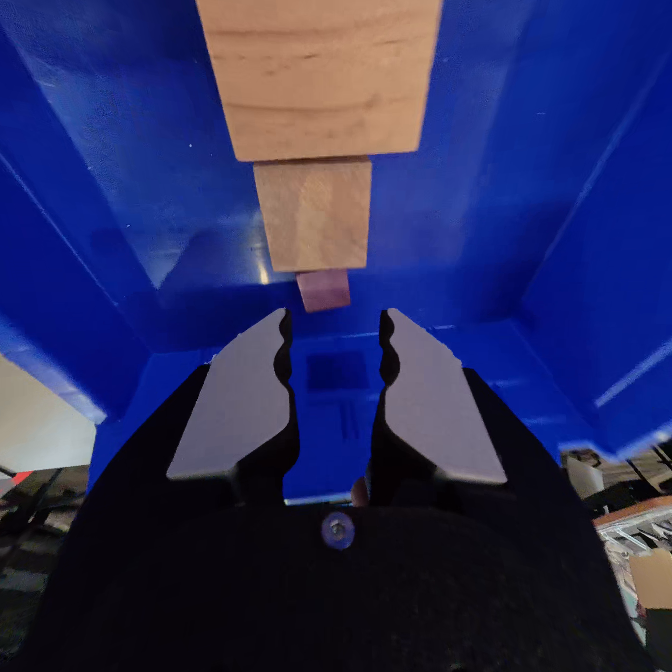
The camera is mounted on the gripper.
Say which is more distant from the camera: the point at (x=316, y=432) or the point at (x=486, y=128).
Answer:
the point at (x=316, y=432)
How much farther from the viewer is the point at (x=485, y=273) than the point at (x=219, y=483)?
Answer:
Estimated 11.7 cm.
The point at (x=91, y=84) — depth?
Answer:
Approximately 9.9 cm.
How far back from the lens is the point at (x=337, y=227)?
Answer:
10.5 cm.
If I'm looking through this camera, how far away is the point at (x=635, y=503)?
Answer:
It's 134.8 cm away.
